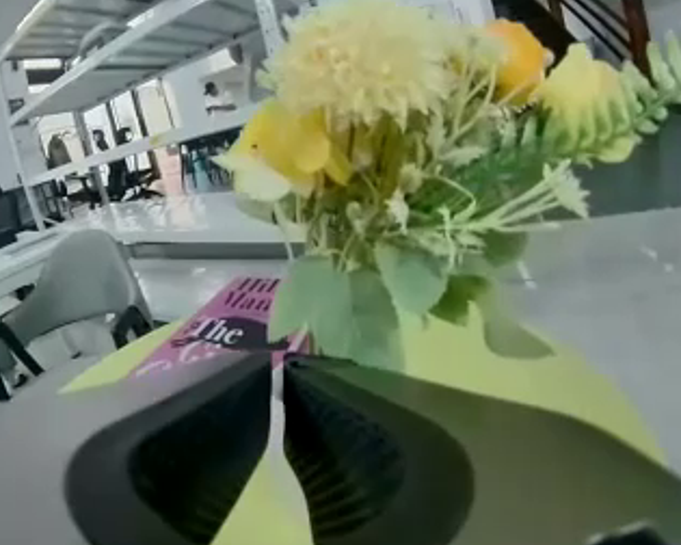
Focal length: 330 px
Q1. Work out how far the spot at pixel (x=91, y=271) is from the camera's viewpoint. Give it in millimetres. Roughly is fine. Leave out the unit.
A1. 822

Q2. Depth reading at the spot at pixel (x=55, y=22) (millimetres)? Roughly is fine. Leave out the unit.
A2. 978

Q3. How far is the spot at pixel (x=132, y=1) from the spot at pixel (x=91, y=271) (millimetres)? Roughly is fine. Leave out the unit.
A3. 1574

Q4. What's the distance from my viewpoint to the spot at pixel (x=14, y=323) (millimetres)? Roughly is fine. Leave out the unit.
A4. 710

